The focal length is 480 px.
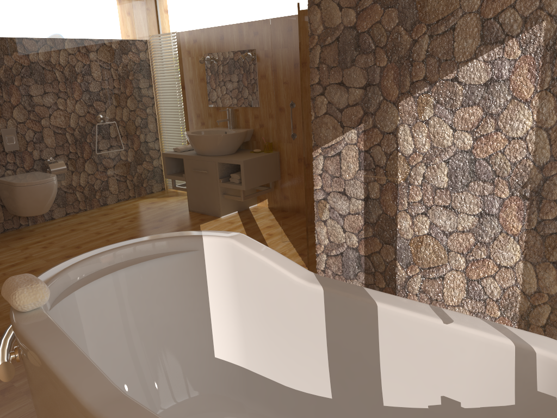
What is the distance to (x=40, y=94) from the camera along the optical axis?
452 centimetres

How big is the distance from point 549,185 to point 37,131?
428 centimetres

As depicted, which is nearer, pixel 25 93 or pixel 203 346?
pixel 203 346

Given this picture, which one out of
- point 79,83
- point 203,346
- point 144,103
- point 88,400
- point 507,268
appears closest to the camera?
point 88,400

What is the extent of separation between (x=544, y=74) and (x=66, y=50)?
425cm

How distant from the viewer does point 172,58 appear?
17.0 feet

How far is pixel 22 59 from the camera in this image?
4.36 m

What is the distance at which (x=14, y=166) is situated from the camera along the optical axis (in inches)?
174

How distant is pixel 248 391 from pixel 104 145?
391 cm

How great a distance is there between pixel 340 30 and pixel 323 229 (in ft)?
3.61

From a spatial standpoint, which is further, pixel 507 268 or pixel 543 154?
pixel 507 268

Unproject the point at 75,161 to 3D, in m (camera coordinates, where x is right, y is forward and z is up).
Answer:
(-2.05, 4.87, 0.48)

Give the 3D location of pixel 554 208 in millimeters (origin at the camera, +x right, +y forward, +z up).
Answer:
(1163, 2035, 1)

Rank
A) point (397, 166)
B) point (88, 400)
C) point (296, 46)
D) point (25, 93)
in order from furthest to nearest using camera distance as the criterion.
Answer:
point (25, 93), point (296, 46), point (397, 166), point (88, 400)

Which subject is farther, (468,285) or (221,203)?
(221,203)

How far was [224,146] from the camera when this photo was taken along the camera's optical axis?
4456 mm

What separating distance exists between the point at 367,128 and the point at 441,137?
1.29 ft

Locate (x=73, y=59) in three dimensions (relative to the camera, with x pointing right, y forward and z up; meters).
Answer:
(-2.00, 4.72, 1.46)

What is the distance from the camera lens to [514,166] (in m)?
2.09

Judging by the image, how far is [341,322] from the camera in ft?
5.17

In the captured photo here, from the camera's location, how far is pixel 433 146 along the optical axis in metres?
2.30

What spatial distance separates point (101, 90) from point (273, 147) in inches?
75.9

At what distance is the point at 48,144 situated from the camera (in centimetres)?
463
